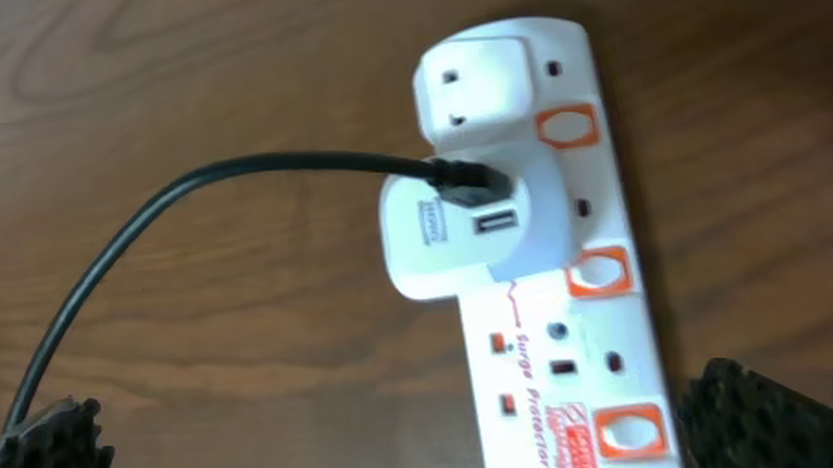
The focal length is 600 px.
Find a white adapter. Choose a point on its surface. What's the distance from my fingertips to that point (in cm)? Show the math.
Where the fingertips would meet: at (369, 434), depth ~ 9.5 cm
White adapter: at (459, 248), depth ~ 19.8 cm
Forward = object depth - fingertip depth = 19.8 - 9.5 = 10.3 cm
Right of the fingertips ~ 3.0 cm
Down from the fingertips ~ -2.4 cm
Distance = sqrt(forward**2 + right**2 + down**2) = sqrt(10.3**2 + 3.0**2 + (-2.4)**2) = 11.0 cm
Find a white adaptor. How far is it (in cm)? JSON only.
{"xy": [533, 254], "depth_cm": 19.0}
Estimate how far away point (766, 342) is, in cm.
20.1
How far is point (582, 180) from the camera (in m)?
0.214
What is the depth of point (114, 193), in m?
0.379
